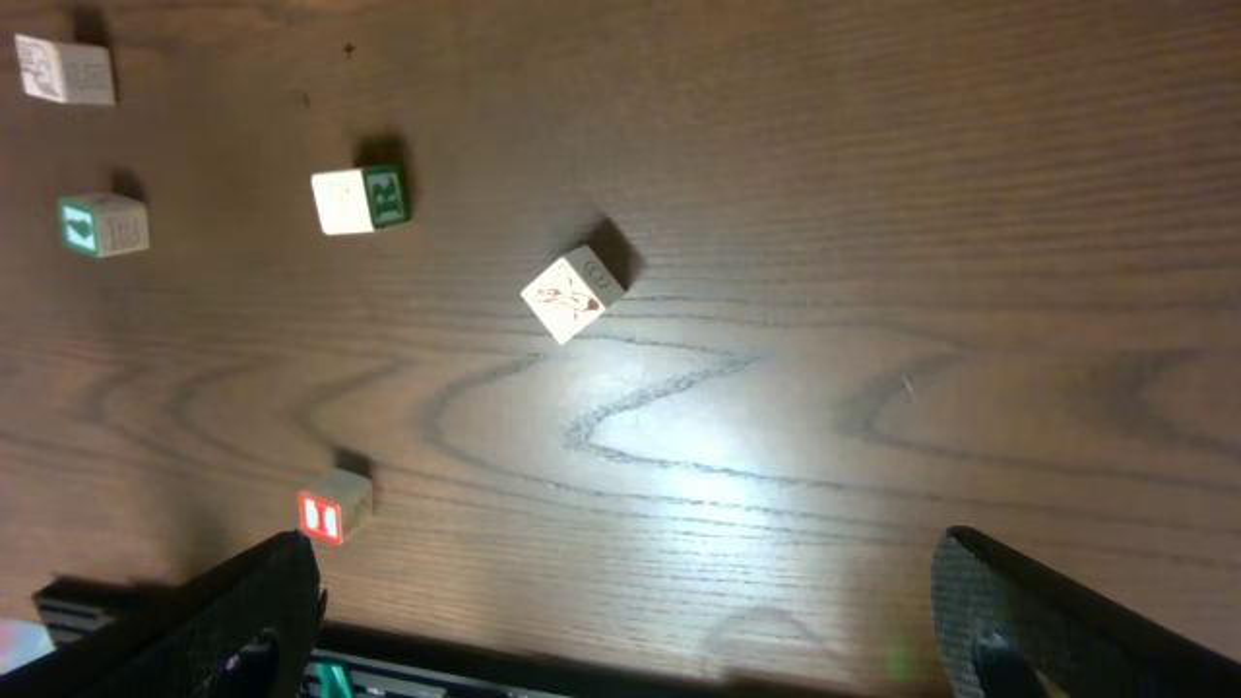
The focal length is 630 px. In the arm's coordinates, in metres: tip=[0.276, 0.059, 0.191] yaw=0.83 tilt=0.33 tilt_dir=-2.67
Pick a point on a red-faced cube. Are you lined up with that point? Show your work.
Red-faced cube: pixel (334, 503)
Going straight down, the gripper lands at: (757, 290)
Gap right in the image ≈ -0.232 m
Gap up in the image ≈ -0.142 m
Image right, in the arm's axes = (cos(yaw), sin(yaw)) = (cos(0.83), sin(0.83)) = (0.675, 0.738)
Image up, in the arm's axes = (-sin(yaw), cos(yaw)) = (-0.738, 0.675)
Move = gap right × image right + gap up × image up = -0.232 × (0.675, 0.738) + (-0.142) × (-0.738, 0.675) = (-0.052, -0.267) m
New position = tip + move = (0.276, 0.059) + (-0.052, -0.267) = (0.224, -0.208) m
Length of the move = √((-0.052)² + (-0.267)²) = 0.272 m
Lined up (within 0.02 m)? 0.272 ≥ 0.02, so no
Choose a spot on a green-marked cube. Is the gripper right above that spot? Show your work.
Green-marked cube: pixel (359, 194)
Going straight down, the gripper lands at: (757, 290)
Gap right in the image ≈ -0.184 m
Gap up in the image ≈ 0.038 m
Image right, in the arm's axes = (cos(yaw), sin(yaw)) = (cos(0.83), sin(0.83)) = (0.675, 0.738)
Image up, in the arm's axes = (-sin(yaw), cos(yaw)) = (-0.738, 0.675)
Move = gap right × image right + gap up × image up = -0.184 × (0.675, 0.738) + 0.038 × (-0.738, 0.675) = (-0.152, -0.110) m
New position = tip + move = (0.276, 0.059) + (-0.152, -0.110) = (0.124, -0.051) m
Length of the move = √((-0.152)² + (-0.110)²) = 0.188 m
Lined up (within 0.02 m)? 0.188 ≥ 0.02, so no
